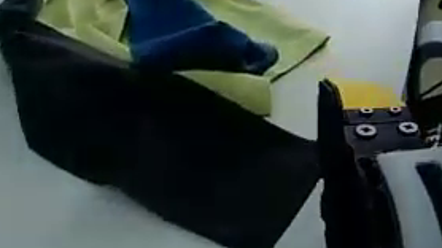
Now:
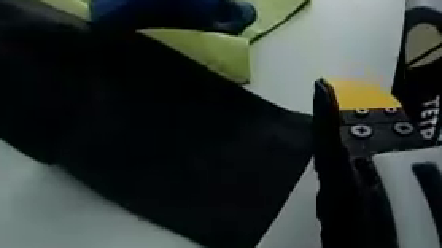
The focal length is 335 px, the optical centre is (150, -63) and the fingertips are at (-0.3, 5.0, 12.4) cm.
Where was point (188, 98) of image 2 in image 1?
[218, 128]
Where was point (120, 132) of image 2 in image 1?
[161, 157]
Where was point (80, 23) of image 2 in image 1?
[122, 64]
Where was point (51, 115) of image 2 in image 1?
[100, 143]
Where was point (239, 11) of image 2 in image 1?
[263, 54]
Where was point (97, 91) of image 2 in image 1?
[141, 123]
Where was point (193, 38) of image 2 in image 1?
[223, 79]
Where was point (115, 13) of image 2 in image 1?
[154, 56]
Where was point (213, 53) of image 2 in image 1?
[240, 91]
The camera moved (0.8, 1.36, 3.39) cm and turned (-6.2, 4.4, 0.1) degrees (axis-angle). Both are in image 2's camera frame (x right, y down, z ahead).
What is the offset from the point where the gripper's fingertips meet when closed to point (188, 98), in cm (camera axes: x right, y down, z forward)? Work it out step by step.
Same point in image 1: (218, 128)
Lens distortion: too large to triangulate
Depth by eye ≈ 17.0 cm
Right of the camera ≈ 2.1 cm
Down from the camera ≈ 9.0 cm
From the fingertips = (right, down, depth) - fingertips = (2.1, 9.0, 17.0) - (-0.3, 5.0, 12.4) = (2.4, 4.0, 4.6) cm
Is that point where the fingertips would close? no
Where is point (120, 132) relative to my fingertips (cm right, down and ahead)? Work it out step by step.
Same point in image 1: (161, 157)
Lens distortion: too large to triangulate
Depth by eye ≈ 15.0 cm
Right of the camera ≈ -1.5 cm
Down from the camera ≈ 10.0 cm
From the fingertips = (right, down, depth) - fingertips = (-1.5, 10.0, 15.0) - (-0.3, 5.0, 12.4) = (-1.2, 5.0, 2.6) cm
Is that point where the fingertips would close? no
